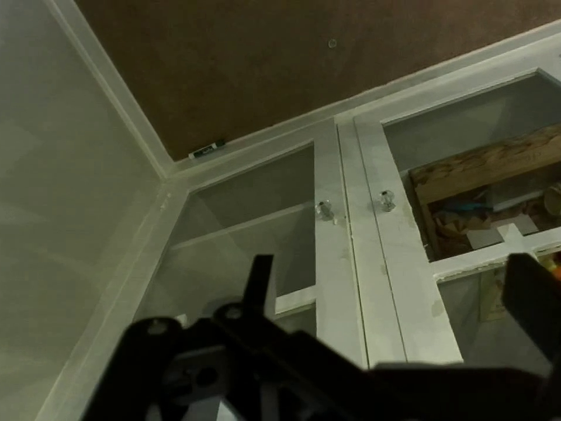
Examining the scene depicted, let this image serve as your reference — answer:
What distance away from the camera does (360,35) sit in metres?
1.07

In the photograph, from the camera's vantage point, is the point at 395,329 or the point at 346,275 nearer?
the point at 395,329

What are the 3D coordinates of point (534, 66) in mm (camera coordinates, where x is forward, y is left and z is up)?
(945, -581, 330)

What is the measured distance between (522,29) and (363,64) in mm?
407

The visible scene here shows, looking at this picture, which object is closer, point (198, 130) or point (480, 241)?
point (480, 241)

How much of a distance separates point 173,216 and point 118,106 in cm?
34.4

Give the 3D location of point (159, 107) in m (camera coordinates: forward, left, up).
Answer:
(1.202, 0.328, 0.282)

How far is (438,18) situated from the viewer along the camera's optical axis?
1.04 meters

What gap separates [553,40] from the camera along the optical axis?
3.286ft

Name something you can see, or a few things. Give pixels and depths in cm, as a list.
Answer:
- wooden box [496,164]: 73.2 cm

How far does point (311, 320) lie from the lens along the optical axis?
1.971 ft

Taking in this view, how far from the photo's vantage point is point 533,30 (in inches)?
41.09

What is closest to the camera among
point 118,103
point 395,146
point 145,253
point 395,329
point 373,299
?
point 395,329

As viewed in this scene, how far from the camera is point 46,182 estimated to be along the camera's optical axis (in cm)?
84.4

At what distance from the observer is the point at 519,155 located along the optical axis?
723 mm

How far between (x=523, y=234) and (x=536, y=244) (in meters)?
0.03

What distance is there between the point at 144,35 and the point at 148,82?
0.394 feet

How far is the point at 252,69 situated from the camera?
1132mm
